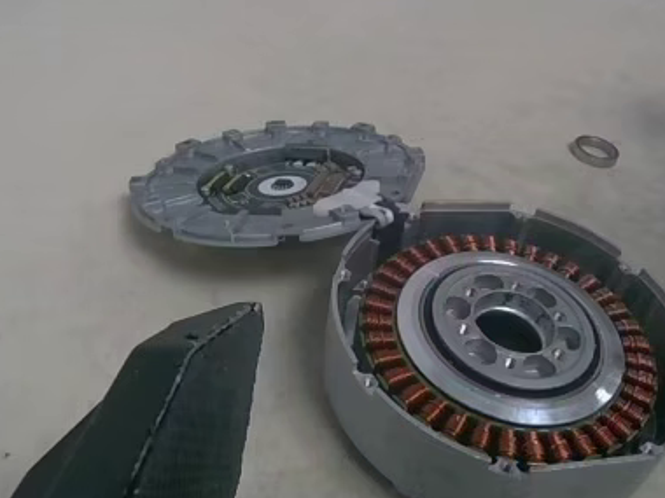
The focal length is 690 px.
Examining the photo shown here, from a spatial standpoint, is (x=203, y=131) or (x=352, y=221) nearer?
(x=352, y=221)

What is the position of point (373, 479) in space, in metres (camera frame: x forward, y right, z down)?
(0.134, 0.008, 0.045)

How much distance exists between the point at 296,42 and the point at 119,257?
0.464 feet

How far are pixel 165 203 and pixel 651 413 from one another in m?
0.122

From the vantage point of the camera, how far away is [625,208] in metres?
0.217

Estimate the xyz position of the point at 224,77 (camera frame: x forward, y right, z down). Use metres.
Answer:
(0.253, -0.038, -0.062)

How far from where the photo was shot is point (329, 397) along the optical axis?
147mm

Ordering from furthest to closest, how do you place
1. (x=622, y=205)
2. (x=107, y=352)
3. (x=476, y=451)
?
(x=622, y=205)
(x=107, y=352)
(x=476, y=451)

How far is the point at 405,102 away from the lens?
0.836 ft

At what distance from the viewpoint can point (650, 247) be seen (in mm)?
203

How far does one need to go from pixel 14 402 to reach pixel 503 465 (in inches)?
3.75

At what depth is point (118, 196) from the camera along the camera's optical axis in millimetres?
195

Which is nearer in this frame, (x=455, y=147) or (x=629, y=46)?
(x=455, y=147)

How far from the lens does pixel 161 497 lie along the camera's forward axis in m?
0.066

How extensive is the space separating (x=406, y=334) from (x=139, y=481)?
84 mm

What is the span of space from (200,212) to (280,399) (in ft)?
0.163

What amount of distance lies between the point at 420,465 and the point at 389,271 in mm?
47

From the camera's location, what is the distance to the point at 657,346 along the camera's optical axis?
0.145 meters

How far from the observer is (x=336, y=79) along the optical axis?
0.262 meters

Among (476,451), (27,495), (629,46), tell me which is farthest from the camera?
(629,46)

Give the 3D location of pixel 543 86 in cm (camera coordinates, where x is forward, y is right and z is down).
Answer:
(28.0, 8.7, -6.8)

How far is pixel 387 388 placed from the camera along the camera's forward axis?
12.9cm

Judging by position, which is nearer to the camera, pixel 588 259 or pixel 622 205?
pixel 588 259
